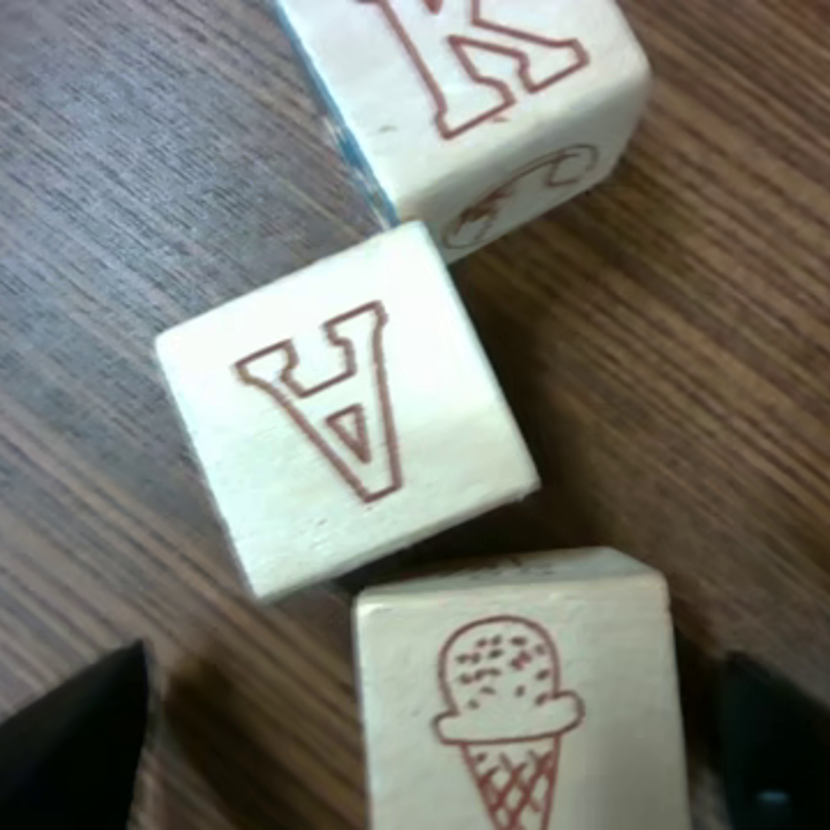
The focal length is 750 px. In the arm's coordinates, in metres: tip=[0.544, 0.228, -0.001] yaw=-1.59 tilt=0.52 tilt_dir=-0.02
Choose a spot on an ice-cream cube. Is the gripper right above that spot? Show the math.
Ice-cream cube: at (522, 690)
Spot straight below the gripper: (429, 687)
Gap right in the picture ~ 0.010 m
Gap up in the picture ~ 0.006 m
Picture right, in the arm's axes = (cos(yaw), sin(yaw)) = (cos(-1.59), sin(-1.59)) = (-0.019, -1.000)
Picture up, in the arm's axes = (-sin(yaw), cos(yaw)) = (1.000, -0.019)
Move = gap right * picture right + gap up * picture up = 0.010 * (-0.019, -1.000) + 0.006 * (1.000, -0.019) = (0.006, -0.010) m
Goal = tip + move = (0.544, 0.228) + (0.006, -0.010) = (0.550, 0.218) m
Length of the move = sqrt(0.006**2 + (-0.010)**2) = 0.012 m
Lined up (within 0.02 m)? 0.012 < 0.02, so yes
